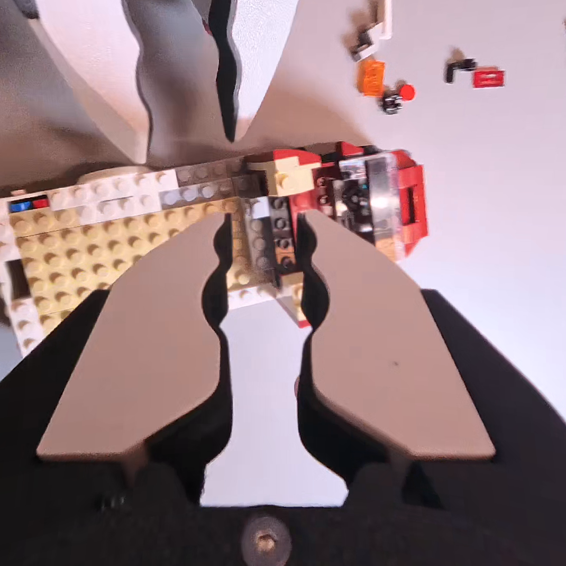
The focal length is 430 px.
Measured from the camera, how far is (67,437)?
0.066 metres

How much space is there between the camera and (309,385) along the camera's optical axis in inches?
2.97

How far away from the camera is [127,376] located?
7.5 centimetres

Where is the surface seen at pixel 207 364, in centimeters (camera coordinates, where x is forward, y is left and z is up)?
(7.8, 1.4, -1.4)

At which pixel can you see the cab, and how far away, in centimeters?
[402,204], 17.7 centimeters

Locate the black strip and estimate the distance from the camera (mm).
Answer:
[281, 231], 169 mm

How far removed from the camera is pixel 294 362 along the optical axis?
23.1cm

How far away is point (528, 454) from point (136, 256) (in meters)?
0.149

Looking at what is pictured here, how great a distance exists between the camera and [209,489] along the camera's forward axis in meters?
0.236

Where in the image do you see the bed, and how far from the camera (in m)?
(88, 243), 0.167 m

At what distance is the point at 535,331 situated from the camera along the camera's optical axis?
0.273 m

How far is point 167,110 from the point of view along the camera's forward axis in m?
0.180

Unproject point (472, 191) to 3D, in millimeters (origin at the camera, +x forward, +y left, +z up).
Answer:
(235, -102, 52)

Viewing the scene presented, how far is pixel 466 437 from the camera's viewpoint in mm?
69

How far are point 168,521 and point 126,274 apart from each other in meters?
0.059
